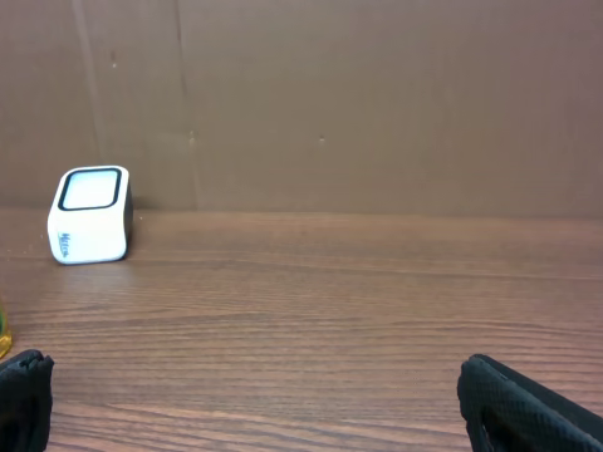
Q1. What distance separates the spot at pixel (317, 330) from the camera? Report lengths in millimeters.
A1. 385

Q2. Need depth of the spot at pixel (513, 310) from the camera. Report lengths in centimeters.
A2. 42.5

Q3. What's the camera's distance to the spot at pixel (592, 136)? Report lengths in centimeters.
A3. 58.6

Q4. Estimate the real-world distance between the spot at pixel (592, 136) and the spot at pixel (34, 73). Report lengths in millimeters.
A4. 791

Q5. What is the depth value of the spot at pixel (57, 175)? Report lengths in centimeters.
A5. 62.6

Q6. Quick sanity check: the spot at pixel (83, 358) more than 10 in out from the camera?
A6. Yes.

